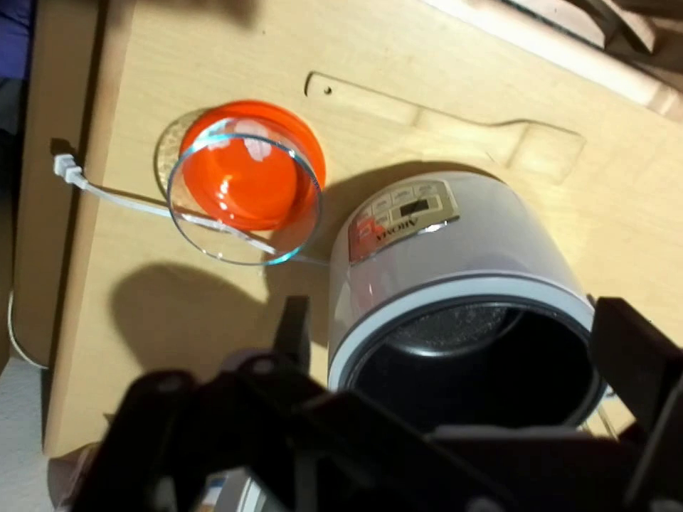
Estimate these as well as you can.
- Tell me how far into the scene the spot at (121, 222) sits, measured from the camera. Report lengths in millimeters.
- It's about 606 millimeters away.
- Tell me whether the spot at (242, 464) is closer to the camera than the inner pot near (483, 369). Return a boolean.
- True
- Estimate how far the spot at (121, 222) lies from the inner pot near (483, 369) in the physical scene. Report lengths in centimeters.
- Approximately 45.5 centimeters.
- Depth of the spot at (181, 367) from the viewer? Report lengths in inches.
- Its depth is about 29.8 inches.
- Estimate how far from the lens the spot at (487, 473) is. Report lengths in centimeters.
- That's 8.5 centimeters.
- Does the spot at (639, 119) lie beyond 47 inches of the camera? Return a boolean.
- False
